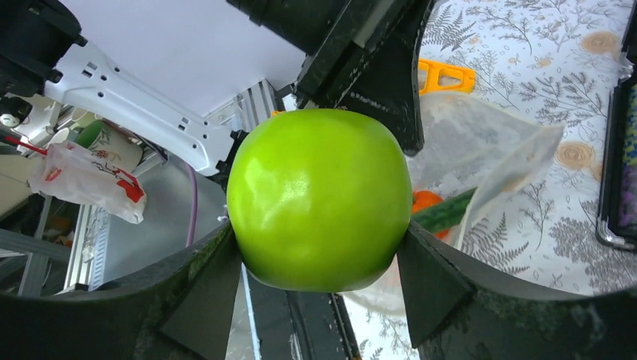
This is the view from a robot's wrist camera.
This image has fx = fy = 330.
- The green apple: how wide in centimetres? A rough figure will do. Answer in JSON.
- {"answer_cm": 7}
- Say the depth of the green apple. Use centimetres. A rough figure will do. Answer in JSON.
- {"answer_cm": 10}
